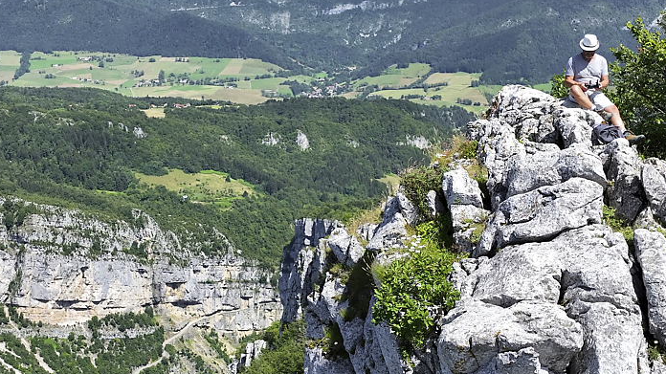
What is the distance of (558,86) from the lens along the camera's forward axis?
28.5m

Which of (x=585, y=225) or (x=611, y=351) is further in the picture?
(x=585, y=225)

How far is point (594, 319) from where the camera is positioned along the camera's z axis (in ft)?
46.6

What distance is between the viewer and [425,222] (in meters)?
20.2

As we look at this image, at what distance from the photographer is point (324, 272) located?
25171 mm

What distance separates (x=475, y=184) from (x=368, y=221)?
566 centimetres

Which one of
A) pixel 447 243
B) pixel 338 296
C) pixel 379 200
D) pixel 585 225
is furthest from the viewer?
pixel 379 200

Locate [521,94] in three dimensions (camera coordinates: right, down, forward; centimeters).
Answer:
(612, -298, 2435)

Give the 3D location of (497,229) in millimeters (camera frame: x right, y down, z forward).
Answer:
(3787, 975, 17221)

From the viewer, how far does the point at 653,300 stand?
46.9 feet

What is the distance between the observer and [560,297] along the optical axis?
14762 millimetres

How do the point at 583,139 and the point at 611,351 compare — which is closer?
the point at 611,351

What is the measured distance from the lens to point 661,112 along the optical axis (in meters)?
21.5

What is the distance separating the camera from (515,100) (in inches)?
948

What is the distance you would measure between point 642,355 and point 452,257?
5.15 m

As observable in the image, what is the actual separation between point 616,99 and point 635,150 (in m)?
5.82

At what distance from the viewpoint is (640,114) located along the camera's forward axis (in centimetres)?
2238

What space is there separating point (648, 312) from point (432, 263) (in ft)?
16.1

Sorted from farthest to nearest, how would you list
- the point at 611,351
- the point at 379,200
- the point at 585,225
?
the point at 379,200
the point at 585,225
the point at 611,351

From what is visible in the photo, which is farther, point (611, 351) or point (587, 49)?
point (587, 49)

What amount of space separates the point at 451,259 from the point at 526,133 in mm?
6258

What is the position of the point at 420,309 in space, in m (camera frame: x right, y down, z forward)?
(1.90, 2.65, 16.12)

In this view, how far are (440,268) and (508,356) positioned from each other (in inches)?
137
